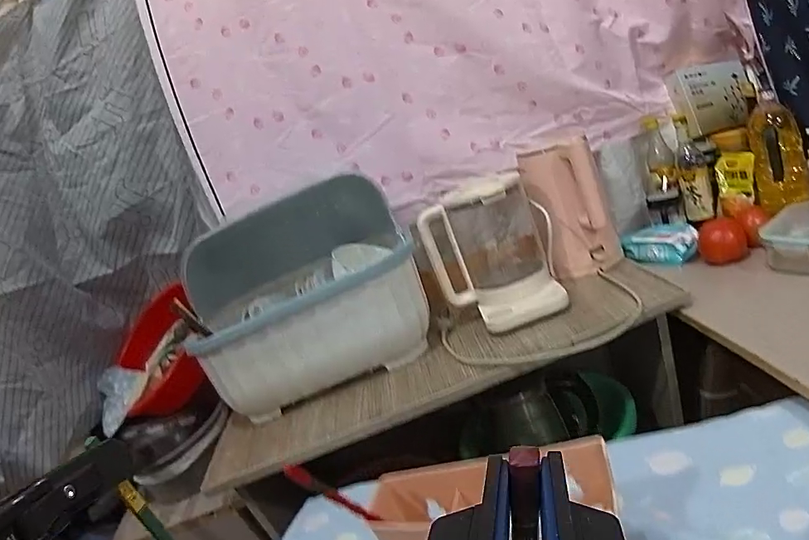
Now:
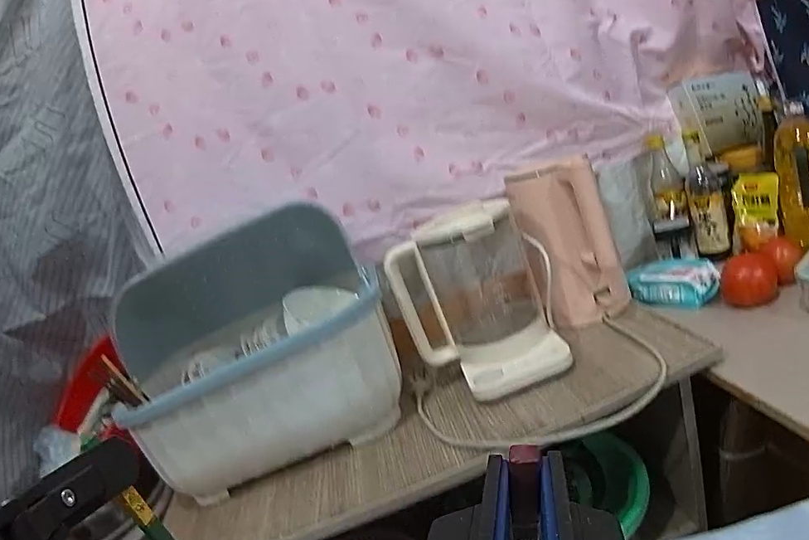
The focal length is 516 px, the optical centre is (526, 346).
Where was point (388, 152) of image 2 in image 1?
[419, 132]
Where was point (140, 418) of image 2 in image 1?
[210, 346]
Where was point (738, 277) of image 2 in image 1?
[711, 238]
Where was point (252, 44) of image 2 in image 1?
[302, 40]
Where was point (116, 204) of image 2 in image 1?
[182, 174]
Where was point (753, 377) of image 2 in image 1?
[714, 316]
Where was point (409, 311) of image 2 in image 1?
[437, 263]
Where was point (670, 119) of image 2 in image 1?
[665, 104]
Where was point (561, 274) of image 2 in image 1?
[562, 234]
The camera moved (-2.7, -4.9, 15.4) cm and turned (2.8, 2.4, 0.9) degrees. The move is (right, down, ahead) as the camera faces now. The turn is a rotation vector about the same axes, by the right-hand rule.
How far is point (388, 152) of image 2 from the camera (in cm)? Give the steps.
Same point in image 1: (419, 132)
Lens distortion: too large to triangulate
Depth by eye: about 76.4 cm
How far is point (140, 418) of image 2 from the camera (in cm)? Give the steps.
Same point in image 1: (210, 346)
Lens distortion: too large to triangulate
Depth by eye: about 49.3 cm
